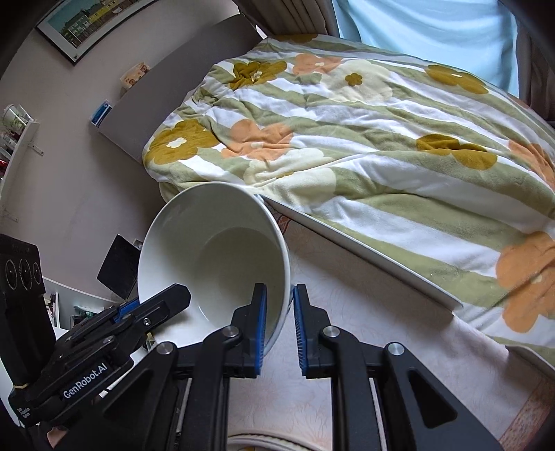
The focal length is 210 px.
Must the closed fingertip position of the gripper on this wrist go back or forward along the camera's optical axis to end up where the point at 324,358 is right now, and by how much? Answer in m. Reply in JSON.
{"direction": "back", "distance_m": 0.064}

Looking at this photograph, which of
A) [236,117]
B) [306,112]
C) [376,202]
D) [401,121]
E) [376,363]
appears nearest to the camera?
[376,363]

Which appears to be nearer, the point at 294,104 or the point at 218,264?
the point at 218,264

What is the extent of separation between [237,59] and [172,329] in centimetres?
113.7

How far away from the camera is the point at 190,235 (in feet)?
0.50

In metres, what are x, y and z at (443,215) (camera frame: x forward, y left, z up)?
(0.336, -0.336, 0.042)

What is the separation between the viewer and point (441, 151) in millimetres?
323

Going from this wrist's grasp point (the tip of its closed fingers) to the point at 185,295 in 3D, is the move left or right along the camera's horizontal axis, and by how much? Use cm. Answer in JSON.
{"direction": "left", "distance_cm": 6.5}

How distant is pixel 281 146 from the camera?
60.9 cm

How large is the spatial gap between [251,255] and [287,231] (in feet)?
0.40

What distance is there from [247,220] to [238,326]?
7.7 cm

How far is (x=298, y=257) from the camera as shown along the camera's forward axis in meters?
0.25

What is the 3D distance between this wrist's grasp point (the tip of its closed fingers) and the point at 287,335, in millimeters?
117

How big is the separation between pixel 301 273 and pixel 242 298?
10.3 centimetres

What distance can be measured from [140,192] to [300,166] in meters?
0.87

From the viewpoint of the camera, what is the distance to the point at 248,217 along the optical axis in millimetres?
136

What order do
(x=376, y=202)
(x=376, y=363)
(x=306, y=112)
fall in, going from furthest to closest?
(x=306, y=112) > (x=376, y=202) > (x=376, y=363)

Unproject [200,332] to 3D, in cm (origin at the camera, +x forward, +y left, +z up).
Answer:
(13.7, 5.6, -6.9)

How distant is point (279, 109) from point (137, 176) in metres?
0.76

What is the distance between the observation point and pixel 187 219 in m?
0.14

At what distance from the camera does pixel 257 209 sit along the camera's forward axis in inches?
4.38

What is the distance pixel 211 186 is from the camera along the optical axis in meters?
0.12

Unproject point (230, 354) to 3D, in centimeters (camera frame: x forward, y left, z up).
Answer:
(6.7, 1.7, -4.2)

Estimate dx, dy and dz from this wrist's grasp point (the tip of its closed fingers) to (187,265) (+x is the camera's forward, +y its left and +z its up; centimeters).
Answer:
(2.9, 7.3, 1.3)

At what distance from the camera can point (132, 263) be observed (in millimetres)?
847

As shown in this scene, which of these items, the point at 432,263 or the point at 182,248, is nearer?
the point at 182,248

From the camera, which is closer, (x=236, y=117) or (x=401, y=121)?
(x=401, y=121)
